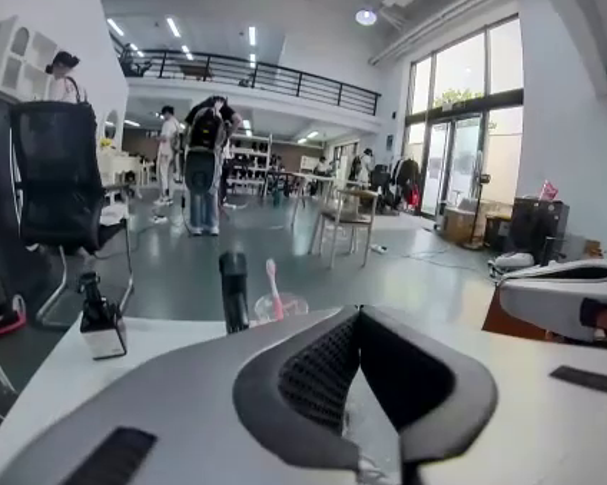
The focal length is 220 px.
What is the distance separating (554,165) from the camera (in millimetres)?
1489

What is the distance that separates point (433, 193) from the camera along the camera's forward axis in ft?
13.338

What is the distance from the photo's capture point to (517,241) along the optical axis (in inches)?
70.01

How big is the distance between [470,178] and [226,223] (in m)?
4.185

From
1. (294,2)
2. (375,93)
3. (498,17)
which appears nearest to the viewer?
(498,17)

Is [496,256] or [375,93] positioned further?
[375,93]

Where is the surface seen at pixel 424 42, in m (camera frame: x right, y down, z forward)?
(2.689, -4.771, 3.222)

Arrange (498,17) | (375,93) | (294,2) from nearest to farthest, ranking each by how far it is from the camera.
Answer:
(498,17) < (294,2) < (375,93)

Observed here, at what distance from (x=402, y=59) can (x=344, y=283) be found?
242.53 inches

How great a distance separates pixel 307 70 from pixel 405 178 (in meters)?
3.865

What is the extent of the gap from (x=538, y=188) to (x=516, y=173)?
60.2cm

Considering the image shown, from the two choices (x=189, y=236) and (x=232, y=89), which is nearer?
(x=189, y=236)

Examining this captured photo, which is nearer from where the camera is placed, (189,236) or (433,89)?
(189,236)

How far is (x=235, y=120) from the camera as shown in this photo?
2.100 metres

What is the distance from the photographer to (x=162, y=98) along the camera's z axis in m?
4.145

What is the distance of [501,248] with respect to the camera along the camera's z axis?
7.389 feet

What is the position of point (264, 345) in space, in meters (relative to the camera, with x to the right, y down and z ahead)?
(-0.015, 0.037, 0.078)

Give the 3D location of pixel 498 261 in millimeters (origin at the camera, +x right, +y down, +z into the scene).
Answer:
(2058, 304, 1767)

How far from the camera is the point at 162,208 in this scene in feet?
10.553

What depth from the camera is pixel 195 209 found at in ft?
7.686

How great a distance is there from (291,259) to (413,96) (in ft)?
17.547

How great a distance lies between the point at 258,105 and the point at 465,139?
4887mm

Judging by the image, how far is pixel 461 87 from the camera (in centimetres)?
288.5
